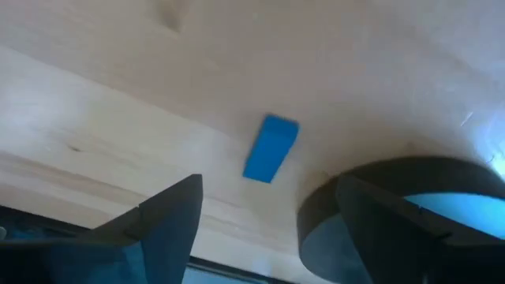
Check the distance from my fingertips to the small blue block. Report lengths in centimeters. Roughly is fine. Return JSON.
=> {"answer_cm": 5}
